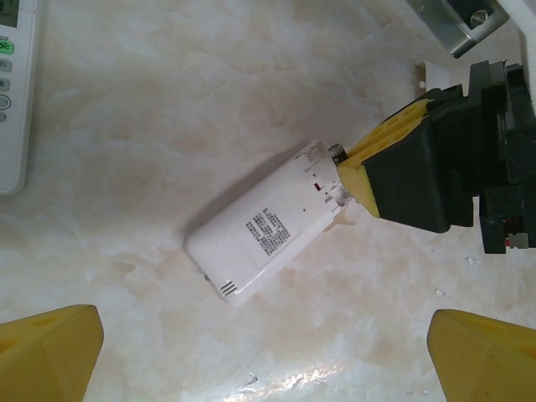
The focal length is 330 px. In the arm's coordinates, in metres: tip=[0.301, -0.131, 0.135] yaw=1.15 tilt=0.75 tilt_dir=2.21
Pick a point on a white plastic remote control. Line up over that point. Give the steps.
White plastic remote control: at (19, 14)
Where the gripper would land: (183, 290)
Offset right in the picture ≈ -0.098 m
Offset up in the picture ≈ 0.147 m
Picture right, in the arm's axes = (cos(yaw), sin(yaw)) = (cos(1.15), sin(1.15)) = (0.408, 0.913)
Picture up, in the arm's axes = (-sin(yaw), cos(yaw)) = (-0.913, 0.408)
Move = offset right * picture right + offset up * picture up = -0.098 * (0.408, 0.913) + 0.147 * (-0.913, 0.408) = (-0.174, -0.029) m
New position = tip + move = (0.301, -0.131) + (-0.174, -0.029) = (0.127, -0.160) m
Distance to move = sqrt((-0.174)^2 + (-0.029)^2) = 0.176 m
Lined up before moving (within 0.02 m)? 0.176 >= 0.02, so no
